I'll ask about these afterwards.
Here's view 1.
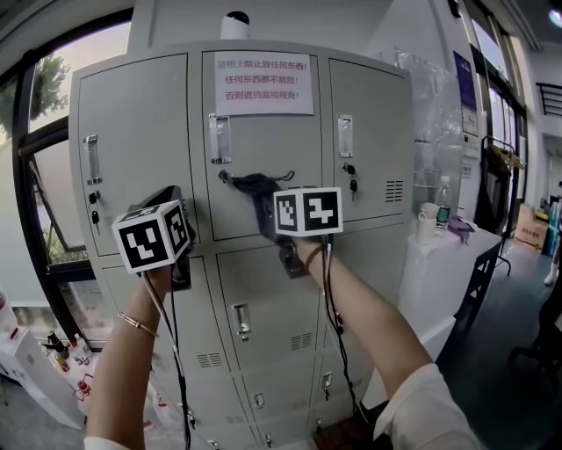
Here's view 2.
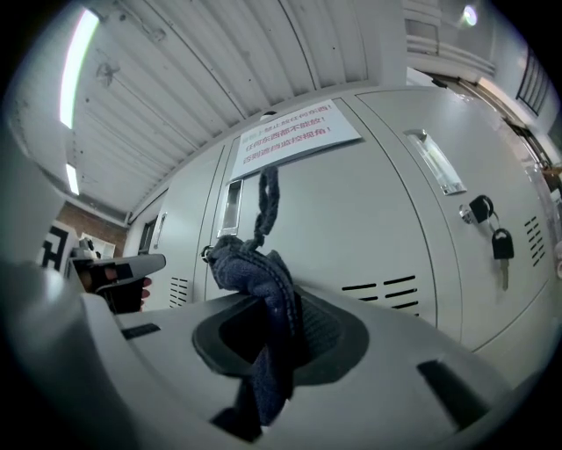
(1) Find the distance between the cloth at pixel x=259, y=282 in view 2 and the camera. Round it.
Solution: The cloth at pixel x=259, y=282 in view 2 lies at roughly 0.08 metres from the camera.
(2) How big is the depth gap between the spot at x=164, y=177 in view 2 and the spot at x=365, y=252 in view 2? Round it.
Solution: The difference in camera distance, the spot at x=164, y=177 in view 2 minus the spot at x=365, y=252 in view 2, is 1.57 metres.
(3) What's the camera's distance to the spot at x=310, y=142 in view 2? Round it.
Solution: The spot at x=310, y=142 in view 2 sits 0.18 metres from the camera.
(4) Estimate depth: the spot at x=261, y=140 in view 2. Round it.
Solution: In camera coordinates, the spot at x=261, y=140 in view 2 has a depth of 0.23 metres.
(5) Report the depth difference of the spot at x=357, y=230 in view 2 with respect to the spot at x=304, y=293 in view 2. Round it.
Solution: The extra depth of the spot at x=357, y=230 in view 2 over the spot at x=304, y=293 in view 2 is 0.03 metres.
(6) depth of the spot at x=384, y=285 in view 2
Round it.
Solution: Looking through the camera, the spot at x=384, y=285 in view 2 is about 0.09 metres away.
